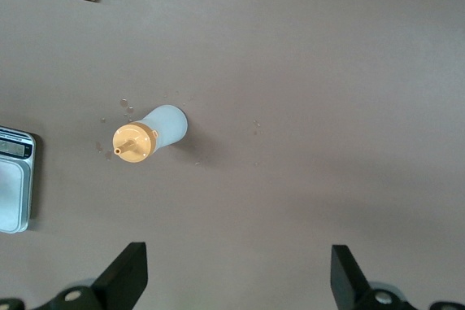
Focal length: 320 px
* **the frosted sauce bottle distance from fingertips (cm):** 34.7
